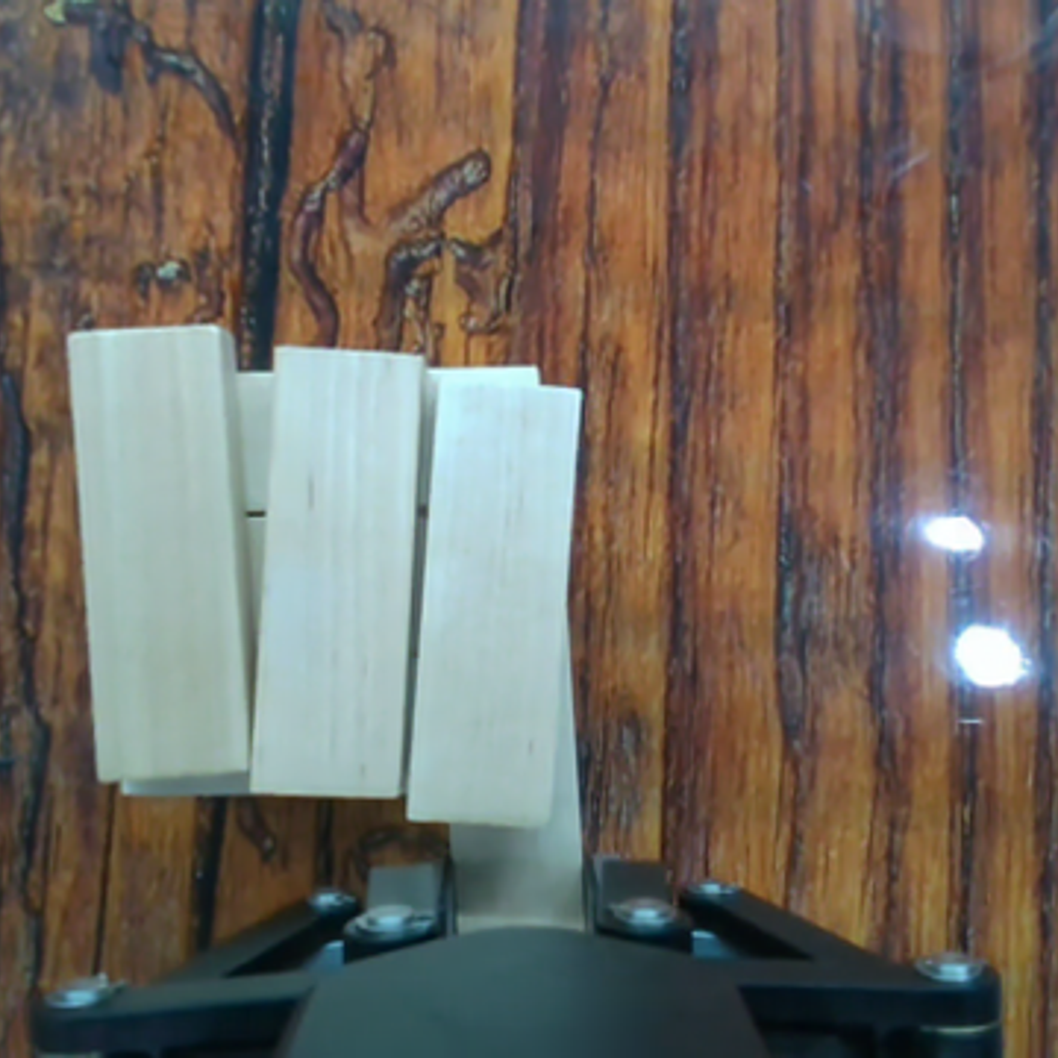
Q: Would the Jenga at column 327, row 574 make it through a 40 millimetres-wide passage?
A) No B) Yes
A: B) Yes
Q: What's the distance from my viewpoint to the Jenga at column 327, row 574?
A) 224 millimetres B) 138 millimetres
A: A) 224 millimetres
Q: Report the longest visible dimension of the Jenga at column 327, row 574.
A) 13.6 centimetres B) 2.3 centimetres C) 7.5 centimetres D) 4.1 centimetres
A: C) 7.5 centimetres
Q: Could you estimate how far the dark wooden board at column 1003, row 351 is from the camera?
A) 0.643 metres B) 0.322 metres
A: B) 0.322 metres
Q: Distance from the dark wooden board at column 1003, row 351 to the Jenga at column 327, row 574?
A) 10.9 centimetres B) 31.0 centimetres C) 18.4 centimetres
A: C) 18.4 centimetres
